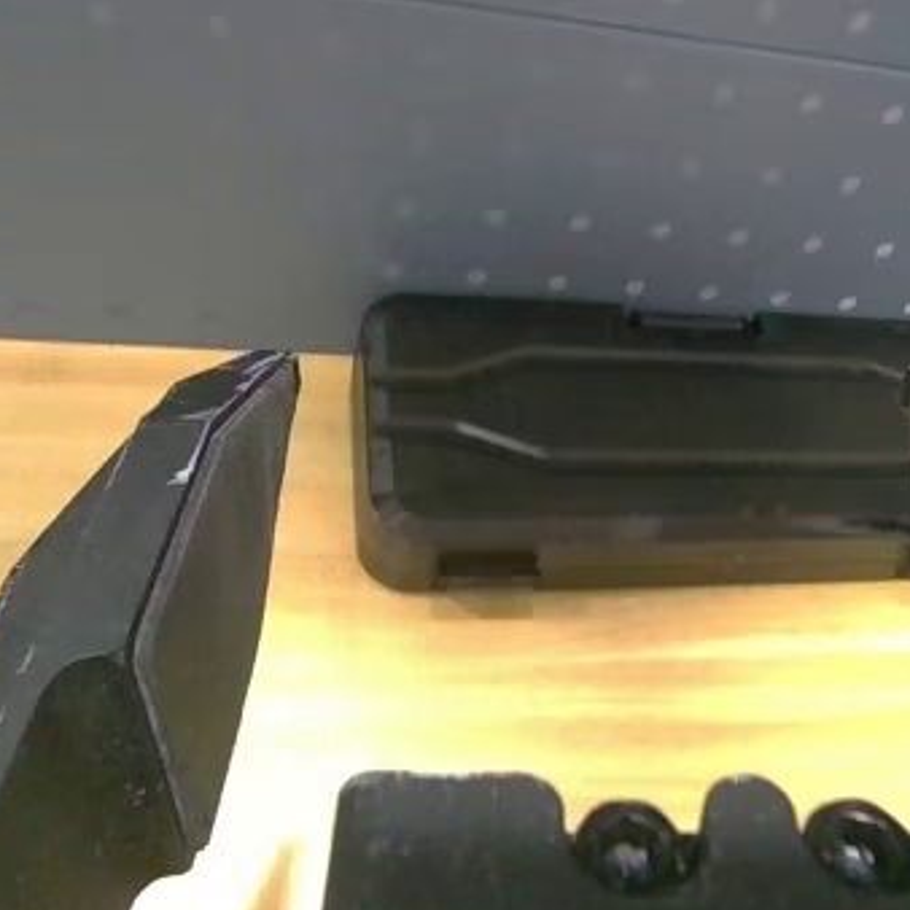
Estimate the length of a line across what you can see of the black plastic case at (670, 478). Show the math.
Actual span ≈ 7.7 cm
Opposite edges: (670, 313), (670, 582)
Span in pixels = 582 − 313 = 269 px
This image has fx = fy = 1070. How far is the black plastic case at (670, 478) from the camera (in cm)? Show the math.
Depth = focal length × actual span ÷ span in pixels = 1070 × 7.7 ÷ 269 = 30.6 cm
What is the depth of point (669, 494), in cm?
27.4
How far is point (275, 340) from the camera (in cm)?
31.4
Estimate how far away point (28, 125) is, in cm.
24.8
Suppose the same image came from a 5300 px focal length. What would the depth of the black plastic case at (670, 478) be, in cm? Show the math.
Depth = focal length × actual span ÷ span in pixels = 5300 × 7.7 ÷ 269 = 151.7 cm
